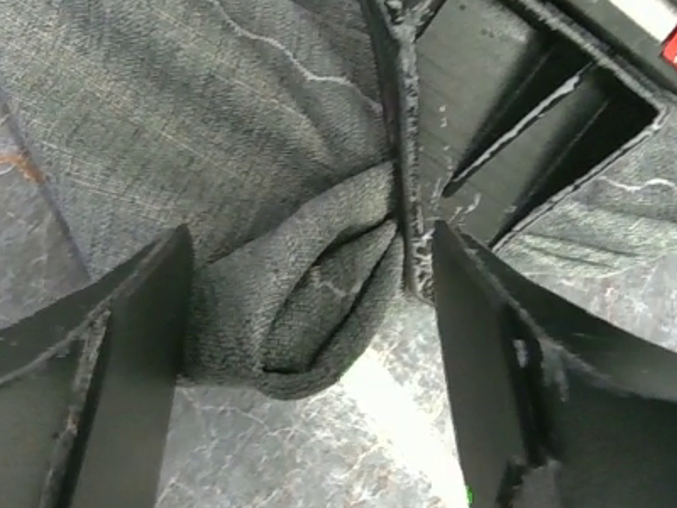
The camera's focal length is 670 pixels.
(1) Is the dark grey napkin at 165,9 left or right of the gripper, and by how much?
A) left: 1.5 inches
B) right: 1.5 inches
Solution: A) left: 1.5 inches
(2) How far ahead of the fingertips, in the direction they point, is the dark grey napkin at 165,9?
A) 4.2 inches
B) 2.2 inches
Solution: B) 2.2 inches
